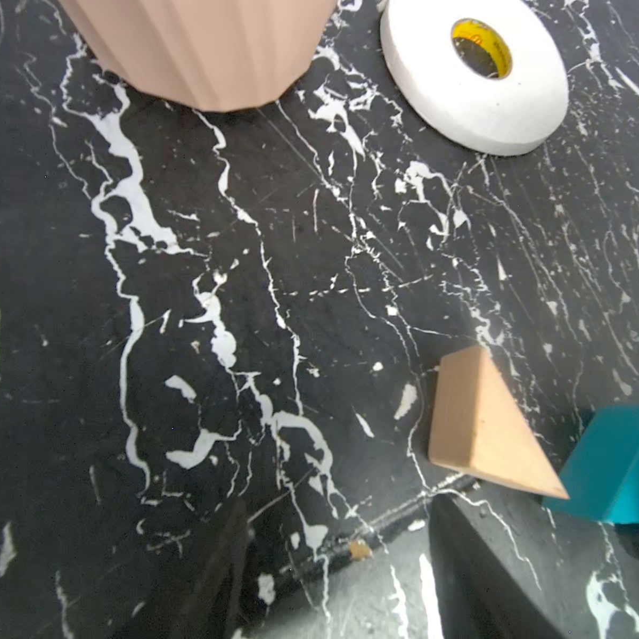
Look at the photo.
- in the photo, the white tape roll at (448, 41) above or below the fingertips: above
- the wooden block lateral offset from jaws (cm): 4.8 to the right
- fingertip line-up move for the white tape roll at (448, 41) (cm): 6.0 to the right, 12.3 up
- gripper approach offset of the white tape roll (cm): 17.7
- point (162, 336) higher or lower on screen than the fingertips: higher
